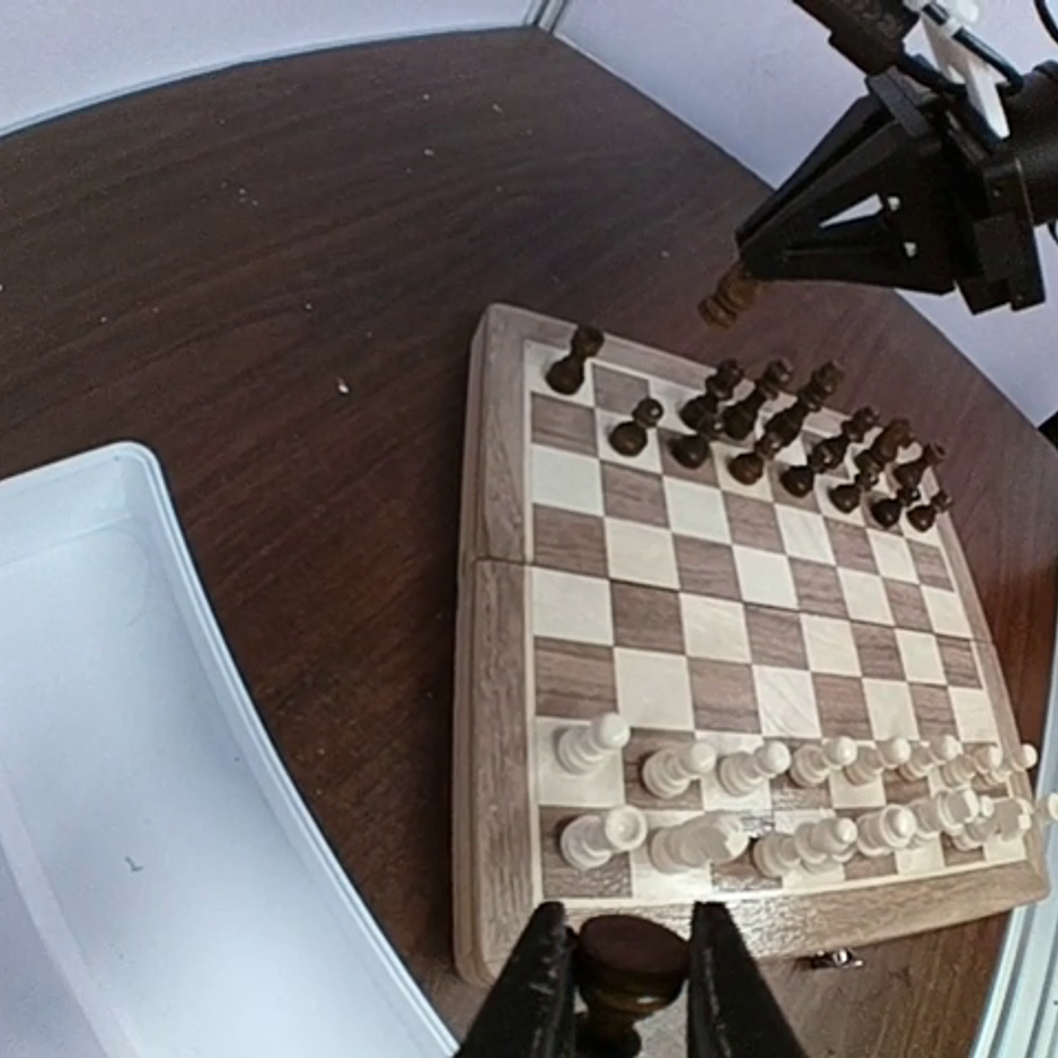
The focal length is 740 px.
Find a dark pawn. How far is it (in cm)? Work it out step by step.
Pixel: (631, 435)
Edge pixels: (616, 451), (660, 407)
Span in the image = √((660 - 616)² + (451 - 407)²) = 62 px
Real span ≈ 2.8 cm
Depth = focal length · real span / span in the image = 740 · 2.8 / 62 = 33.4 cm
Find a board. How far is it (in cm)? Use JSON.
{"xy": [699, 605], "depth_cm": 29.5}
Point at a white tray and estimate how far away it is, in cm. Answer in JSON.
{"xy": [122, 882], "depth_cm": 16.9}
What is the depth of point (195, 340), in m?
0.278
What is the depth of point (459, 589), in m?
0.272
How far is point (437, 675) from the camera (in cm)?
25.7
